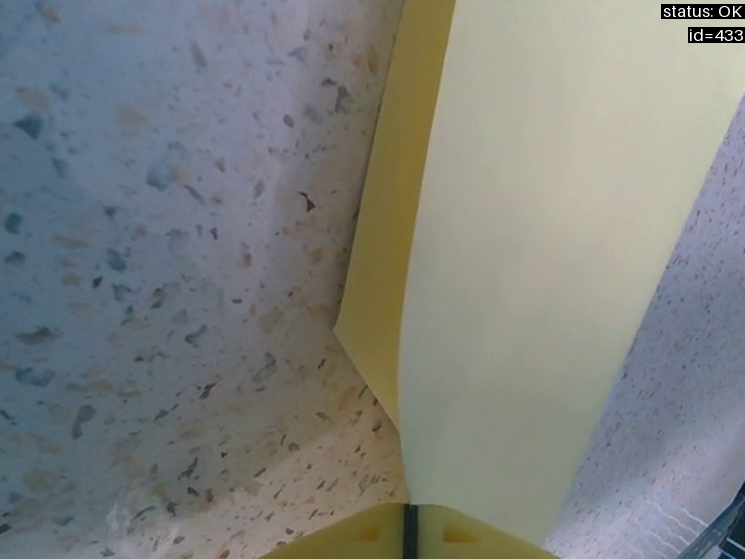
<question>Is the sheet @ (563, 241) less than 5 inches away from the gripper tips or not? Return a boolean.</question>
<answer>true</answer>
